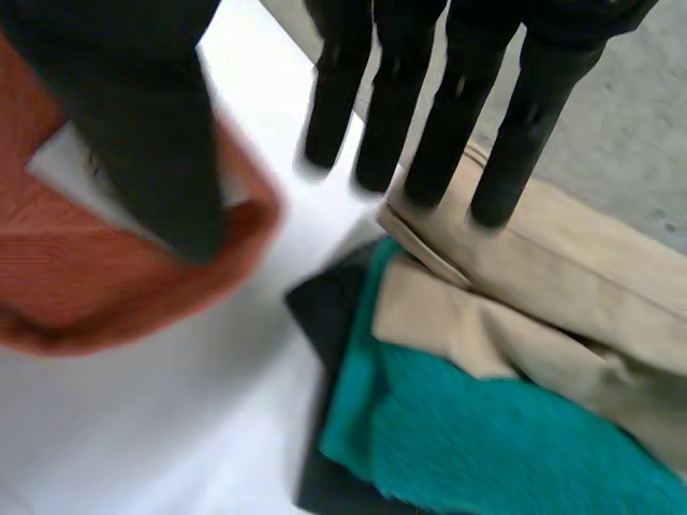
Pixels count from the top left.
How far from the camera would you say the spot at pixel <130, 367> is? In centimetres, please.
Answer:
18.1
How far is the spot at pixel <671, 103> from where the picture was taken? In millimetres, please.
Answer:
475
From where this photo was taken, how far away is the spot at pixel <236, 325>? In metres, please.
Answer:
0.235
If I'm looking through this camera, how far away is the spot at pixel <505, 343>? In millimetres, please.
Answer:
196
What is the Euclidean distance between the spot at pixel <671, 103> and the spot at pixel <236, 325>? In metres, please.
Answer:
0.538
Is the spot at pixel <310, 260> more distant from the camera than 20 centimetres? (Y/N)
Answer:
Y
